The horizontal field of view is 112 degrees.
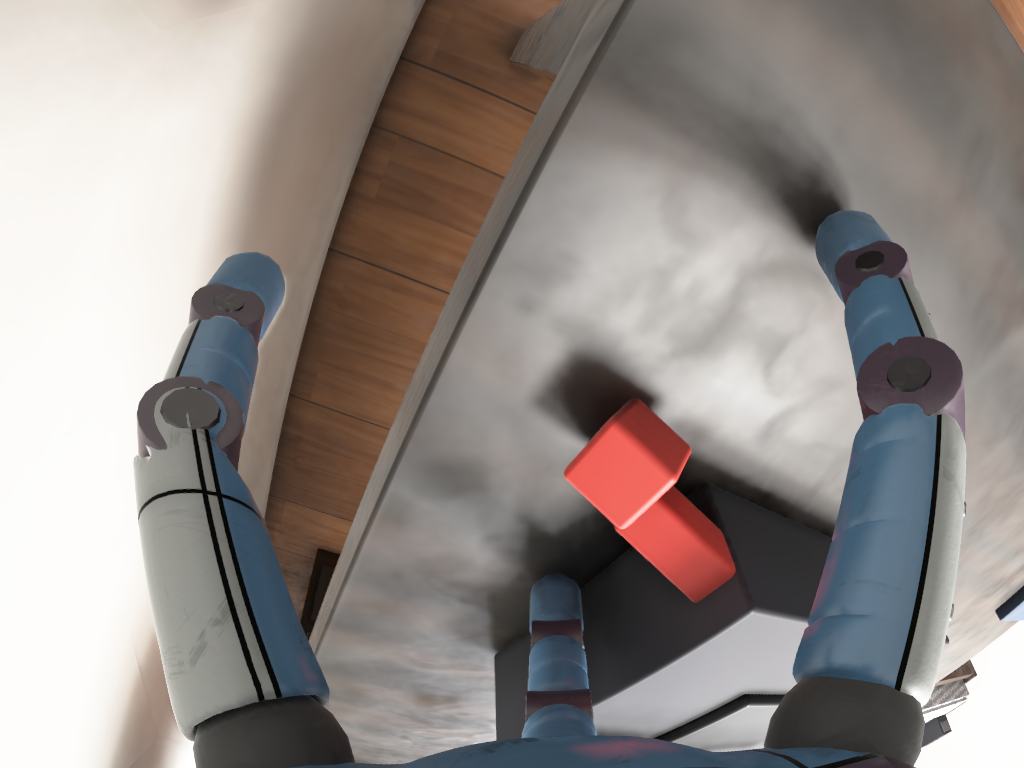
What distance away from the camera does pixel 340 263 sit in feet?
2.951

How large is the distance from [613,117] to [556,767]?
0.350 feet

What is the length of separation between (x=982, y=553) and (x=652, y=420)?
12.03 inches

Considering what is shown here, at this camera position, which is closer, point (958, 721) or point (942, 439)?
point (942, 439)

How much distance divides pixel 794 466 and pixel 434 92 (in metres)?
0.786

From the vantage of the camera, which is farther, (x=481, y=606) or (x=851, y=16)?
(x=481, y=606)

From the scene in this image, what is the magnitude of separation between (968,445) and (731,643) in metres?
0.145

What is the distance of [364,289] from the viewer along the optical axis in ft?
3.061

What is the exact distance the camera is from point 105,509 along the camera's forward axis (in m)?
0.248

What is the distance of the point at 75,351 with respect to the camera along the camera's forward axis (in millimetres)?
176

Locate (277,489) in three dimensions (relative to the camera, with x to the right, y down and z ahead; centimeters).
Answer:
(-60.8, 27.3, 124.1)

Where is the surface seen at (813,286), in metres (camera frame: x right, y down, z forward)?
(0.079, -0.026, 0.120)

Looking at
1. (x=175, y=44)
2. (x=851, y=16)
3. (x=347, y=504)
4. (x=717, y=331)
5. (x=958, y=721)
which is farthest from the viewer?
(x=958, y=721)

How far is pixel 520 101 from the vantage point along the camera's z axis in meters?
0.749

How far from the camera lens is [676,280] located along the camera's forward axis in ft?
0.390

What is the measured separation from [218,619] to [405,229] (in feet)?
2.909

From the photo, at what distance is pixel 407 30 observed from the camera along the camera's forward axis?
64.0cm

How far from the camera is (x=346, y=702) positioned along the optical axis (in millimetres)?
274

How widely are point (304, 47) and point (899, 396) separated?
15.97 inches

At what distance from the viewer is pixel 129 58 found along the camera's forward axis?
0.428 ft

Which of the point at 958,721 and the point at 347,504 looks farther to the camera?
the point at 958,721

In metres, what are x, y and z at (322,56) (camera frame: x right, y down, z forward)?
(-0.157, -0.272, 0.355)

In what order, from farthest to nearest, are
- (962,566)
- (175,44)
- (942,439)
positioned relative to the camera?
(962,566) → (175,44) → (942,439)
